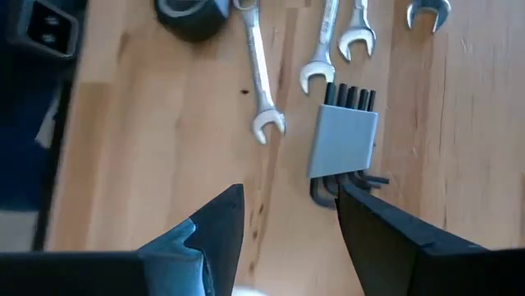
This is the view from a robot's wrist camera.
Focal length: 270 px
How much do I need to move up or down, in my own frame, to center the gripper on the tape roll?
Up: 80 millimeters.
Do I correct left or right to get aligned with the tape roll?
Left.
